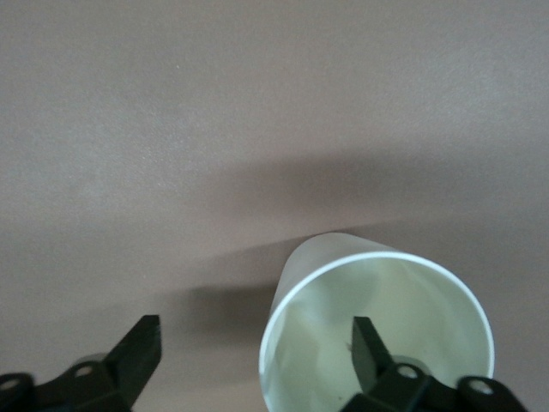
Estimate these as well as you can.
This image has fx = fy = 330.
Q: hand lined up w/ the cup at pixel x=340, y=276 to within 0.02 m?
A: no
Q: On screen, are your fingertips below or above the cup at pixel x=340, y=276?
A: below
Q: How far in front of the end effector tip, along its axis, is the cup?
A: 0.026 m
